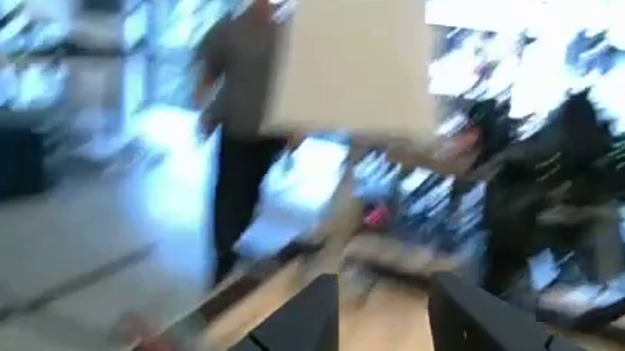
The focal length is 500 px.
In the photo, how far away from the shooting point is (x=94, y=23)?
151.60 inches

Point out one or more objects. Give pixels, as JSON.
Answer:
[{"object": "person", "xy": [239, 82]}]

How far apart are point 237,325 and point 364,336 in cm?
17.0

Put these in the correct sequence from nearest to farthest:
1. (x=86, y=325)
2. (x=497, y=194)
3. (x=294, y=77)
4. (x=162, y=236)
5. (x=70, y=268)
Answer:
(x=497, y=194) → (x=294, y=77) → (x=86, y=325) → (x=70, y=268) → (x=162, y=236)

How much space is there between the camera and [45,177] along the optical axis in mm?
3359

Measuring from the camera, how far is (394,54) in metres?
0.687

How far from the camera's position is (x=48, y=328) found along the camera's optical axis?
1.940 metres

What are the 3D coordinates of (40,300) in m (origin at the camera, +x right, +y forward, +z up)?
(-1.143, 2.126, -0.532)

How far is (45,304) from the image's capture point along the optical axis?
209.9 centimetres

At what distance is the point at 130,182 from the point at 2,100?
952 mm

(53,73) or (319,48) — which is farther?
(53,73)

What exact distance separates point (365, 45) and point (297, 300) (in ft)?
2.101

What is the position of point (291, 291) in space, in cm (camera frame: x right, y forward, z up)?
(-3.1, 75.6, -17.8)

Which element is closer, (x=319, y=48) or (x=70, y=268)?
(x=319, y=48)

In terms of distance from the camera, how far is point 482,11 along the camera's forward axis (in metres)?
3.208

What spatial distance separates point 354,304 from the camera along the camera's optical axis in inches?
29.29

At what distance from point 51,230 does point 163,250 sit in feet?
2.083

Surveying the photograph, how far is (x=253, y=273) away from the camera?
0.780 metres
